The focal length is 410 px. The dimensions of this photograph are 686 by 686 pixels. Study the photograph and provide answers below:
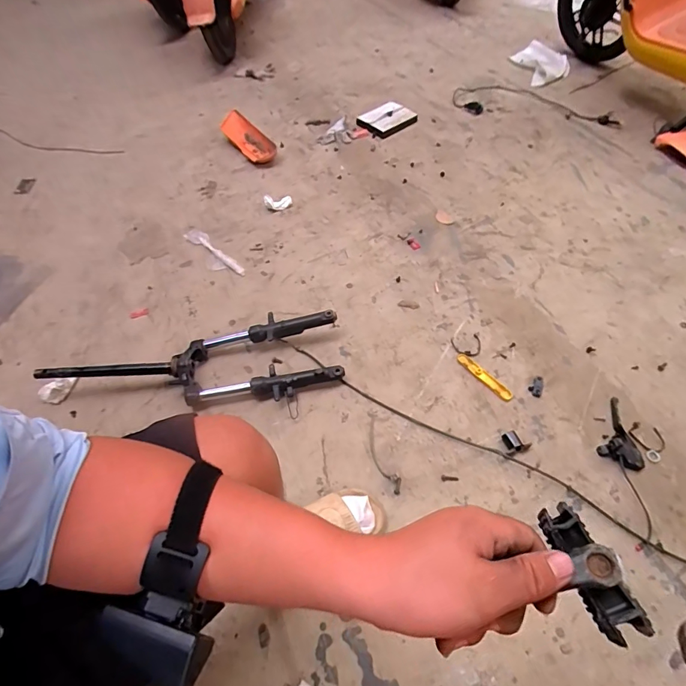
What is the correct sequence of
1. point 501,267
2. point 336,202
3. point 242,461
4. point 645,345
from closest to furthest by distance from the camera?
1. point 242,461
2. point 645,345
3. point 501,267
4. point 336,202

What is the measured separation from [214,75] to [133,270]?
111.3cm

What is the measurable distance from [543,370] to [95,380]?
3.513ft

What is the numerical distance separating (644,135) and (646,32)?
1.201 feet

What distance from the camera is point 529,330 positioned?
1049 millimetres

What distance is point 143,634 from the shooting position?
10.07 inches

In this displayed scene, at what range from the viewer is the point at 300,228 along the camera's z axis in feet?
4.326

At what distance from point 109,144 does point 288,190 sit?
2.321 feet

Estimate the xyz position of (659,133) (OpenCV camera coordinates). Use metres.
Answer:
(1.143, -0.756, 1.491)

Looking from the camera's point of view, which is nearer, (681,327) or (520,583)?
(520,583)

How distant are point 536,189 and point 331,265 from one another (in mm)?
749

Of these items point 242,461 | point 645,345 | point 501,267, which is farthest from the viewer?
point 501,267

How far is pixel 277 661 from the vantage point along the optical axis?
0.709 metres

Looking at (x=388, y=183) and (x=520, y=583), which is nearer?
(x=520, y=583)

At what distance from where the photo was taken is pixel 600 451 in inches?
33.96

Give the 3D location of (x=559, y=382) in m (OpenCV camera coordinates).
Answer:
(0.510, 0.092, 0.973)

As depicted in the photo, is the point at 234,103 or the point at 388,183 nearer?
the point at 388,183

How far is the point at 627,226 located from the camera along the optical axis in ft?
4.124

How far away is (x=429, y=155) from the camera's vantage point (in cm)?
150.8

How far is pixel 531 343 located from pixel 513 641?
0.627m

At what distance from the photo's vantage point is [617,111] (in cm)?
162.3

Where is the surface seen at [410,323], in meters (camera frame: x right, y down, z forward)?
(0.177, -0.051, 1.087)

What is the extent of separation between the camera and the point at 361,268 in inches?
47.97
